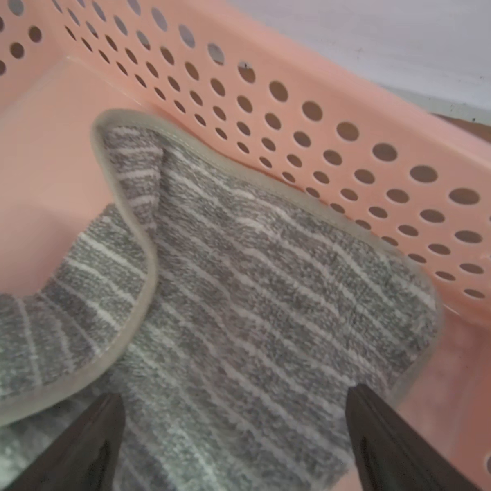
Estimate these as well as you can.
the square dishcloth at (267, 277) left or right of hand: Right
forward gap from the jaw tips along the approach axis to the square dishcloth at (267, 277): 5 centimeters
